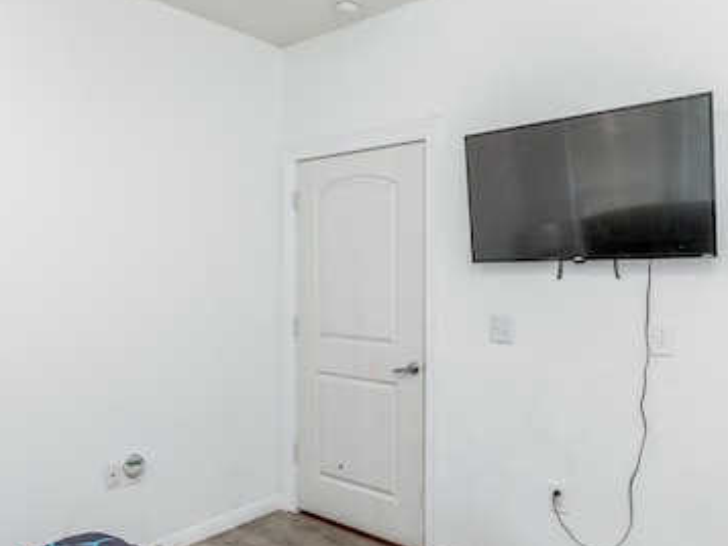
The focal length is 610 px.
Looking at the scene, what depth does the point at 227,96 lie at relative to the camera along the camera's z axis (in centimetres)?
328

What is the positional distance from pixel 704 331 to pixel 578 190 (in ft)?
2.19

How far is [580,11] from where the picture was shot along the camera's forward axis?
2372 mm

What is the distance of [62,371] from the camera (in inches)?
104

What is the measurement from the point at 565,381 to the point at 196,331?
5.94ft

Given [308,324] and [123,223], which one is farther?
[308,324]

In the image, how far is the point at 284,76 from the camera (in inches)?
139

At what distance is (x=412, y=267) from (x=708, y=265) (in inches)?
51.4

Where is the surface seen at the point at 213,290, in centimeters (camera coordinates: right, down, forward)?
(-77, 10, 318)

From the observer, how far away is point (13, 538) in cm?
247

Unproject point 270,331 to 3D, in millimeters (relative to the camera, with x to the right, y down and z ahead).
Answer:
(-517, 333, 3435)

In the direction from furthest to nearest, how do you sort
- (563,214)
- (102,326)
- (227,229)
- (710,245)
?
1. (227,229)
2. (102,326)
3. (563,214)
4. (710,245)

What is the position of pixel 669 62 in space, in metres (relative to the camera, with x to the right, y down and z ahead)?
(1.09, -0.75, 2.15)

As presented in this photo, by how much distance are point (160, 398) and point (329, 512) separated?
1.10 metres

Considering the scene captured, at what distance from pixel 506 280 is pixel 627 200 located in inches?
24.8

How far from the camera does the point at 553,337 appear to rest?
2409 millimetres

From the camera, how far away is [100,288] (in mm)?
2768

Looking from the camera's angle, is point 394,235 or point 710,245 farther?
point 394,235

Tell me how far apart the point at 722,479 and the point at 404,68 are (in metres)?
2.20

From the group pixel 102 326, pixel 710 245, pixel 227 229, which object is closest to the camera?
pixel 710 245

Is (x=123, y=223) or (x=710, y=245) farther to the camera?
(x=123, y=223)

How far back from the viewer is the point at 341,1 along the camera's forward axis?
2906 mm

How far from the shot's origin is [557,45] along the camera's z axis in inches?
95.7
